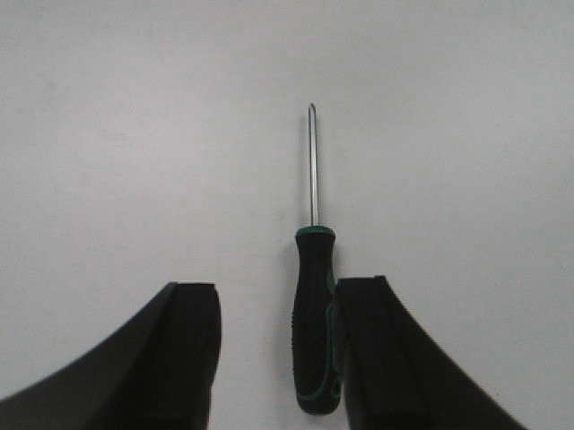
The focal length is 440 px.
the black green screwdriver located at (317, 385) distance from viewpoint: 24.4 cm
